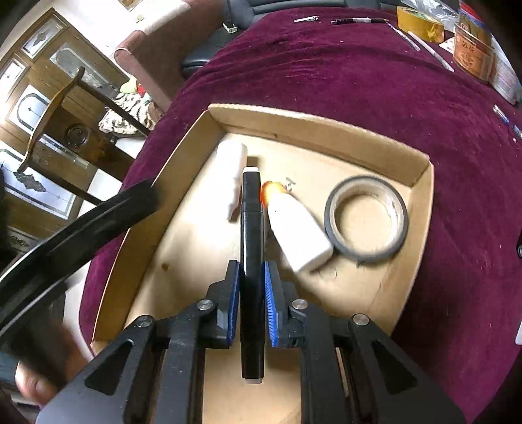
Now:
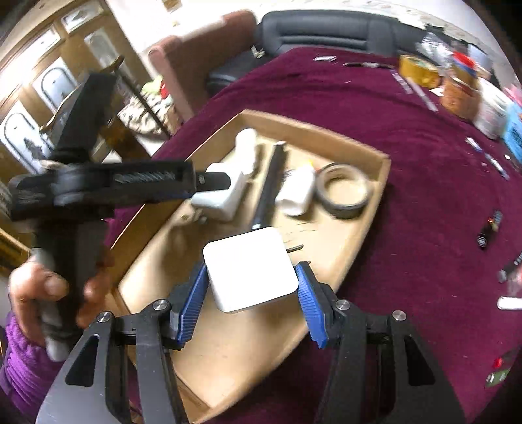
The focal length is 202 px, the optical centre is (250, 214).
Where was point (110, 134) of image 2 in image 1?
[90, 150]
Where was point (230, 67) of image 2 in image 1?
[204, 48]
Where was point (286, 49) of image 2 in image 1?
[260, 17]
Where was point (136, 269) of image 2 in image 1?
hidden
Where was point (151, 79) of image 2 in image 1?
[126, 79]
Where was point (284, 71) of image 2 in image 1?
[261, 40]
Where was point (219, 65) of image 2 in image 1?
[192, 49]
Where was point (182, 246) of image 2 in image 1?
[169, 304]
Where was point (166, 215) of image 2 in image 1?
[145, 264]
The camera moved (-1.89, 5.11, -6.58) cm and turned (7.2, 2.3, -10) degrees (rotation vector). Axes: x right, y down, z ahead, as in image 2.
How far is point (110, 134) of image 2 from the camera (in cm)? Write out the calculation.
In image 1: (90, 150)
Lens distortion: too large to triangulate
Depth ≈ 62.3 cm
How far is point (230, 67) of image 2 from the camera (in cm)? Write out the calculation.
In image 1: (204, 48)
Lens distortion: too large to triangulate
Depth ≈ 106.9 cm
